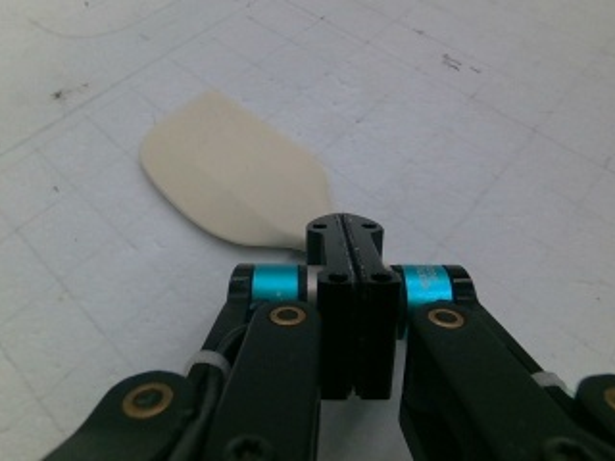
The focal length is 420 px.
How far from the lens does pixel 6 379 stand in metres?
0.097

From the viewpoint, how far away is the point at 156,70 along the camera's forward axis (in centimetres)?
15.7

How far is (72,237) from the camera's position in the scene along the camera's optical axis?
118mm

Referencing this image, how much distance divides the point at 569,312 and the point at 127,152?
13.7 cm

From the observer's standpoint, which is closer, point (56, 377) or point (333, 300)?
point (333, 300)

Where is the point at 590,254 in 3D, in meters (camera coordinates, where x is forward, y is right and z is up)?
(0.117, 0.079, -0.007)

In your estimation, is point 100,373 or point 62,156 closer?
point 100,373

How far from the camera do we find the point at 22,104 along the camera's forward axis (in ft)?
0.480

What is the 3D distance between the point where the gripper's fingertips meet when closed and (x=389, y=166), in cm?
3.9

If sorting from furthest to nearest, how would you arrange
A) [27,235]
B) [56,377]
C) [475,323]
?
[27,235], [56,377], [475,323]

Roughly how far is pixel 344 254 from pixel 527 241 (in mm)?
66

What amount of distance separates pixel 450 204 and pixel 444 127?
0.032m

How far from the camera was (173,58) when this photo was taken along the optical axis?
16.1cm

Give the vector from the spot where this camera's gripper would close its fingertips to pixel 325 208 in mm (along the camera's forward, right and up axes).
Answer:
(4, -2, 14)

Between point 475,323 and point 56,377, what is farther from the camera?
point 56,377

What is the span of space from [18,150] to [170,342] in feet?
0.289

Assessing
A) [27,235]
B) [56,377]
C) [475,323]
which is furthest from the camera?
[27,235]

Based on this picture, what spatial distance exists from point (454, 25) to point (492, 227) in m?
0.099

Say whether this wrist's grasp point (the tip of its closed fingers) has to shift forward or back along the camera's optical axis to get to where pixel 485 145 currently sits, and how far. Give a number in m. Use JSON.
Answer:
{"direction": "forward", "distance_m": 0.025}

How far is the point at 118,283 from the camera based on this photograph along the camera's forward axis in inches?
4.35

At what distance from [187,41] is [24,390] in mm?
135

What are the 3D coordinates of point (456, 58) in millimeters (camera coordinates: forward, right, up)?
(162, 58, 67)

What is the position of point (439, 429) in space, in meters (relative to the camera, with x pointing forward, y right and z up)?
(0.065, 0.020, -0.031)

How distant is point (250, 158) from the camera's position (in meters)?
0.134

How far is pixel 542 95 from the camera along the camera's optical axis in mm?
152

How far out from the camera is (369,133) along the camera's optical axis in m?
0.140

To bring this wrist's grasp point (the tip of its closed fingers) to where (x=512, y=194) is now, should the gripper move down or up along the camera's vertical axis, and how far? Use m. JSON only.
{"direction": "up", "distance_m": 0.018}
